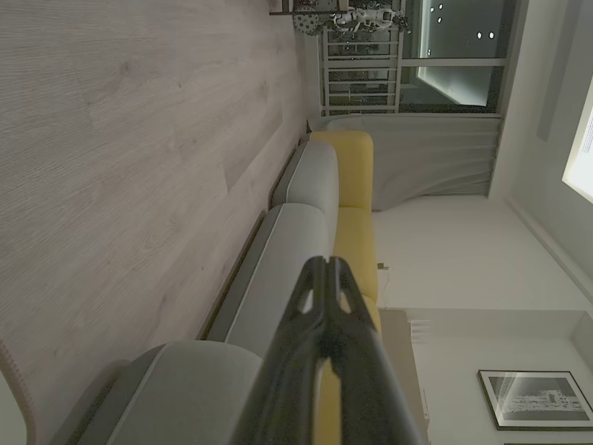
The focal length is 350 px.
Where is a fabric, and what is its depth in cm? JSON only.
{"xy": [435, 151], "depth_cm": 392.8}
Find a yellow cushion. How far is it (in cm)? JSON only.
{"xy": [352, 143], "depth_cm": 308.1}
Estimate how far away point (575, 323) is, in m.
2.65
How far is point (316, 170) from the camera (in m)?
2.34
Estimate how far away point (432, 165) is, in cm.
397.5
